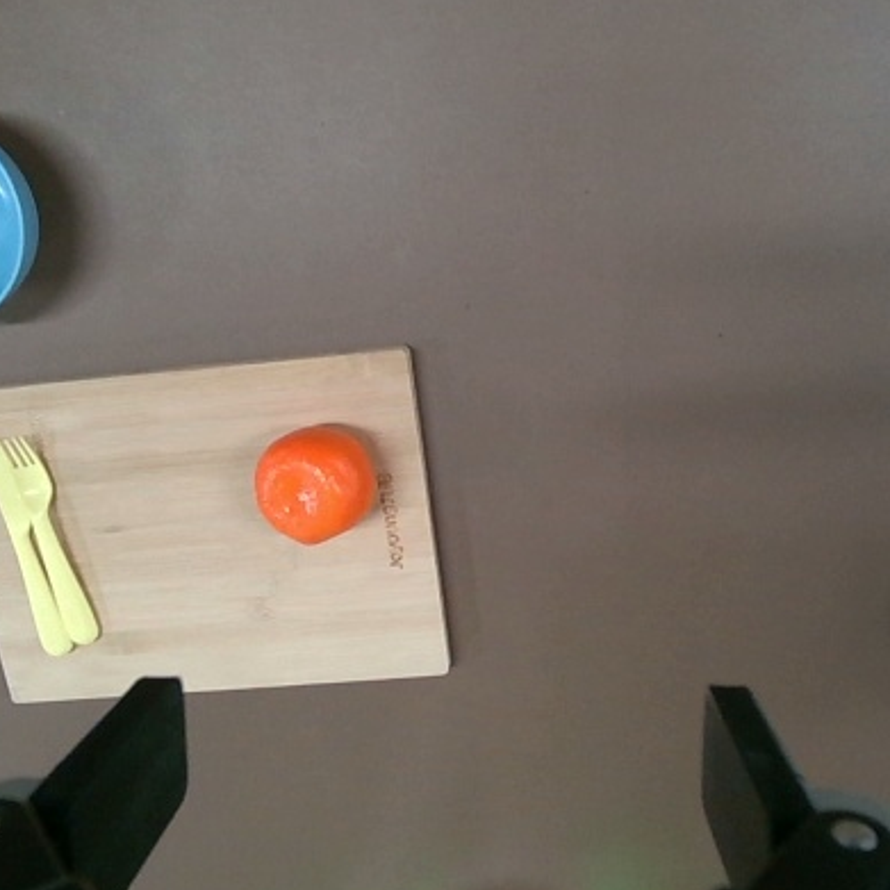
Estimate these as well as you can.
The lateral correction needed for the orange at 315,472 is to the left.
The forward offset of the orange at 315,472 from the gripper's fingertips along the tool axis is 366 millimetres.
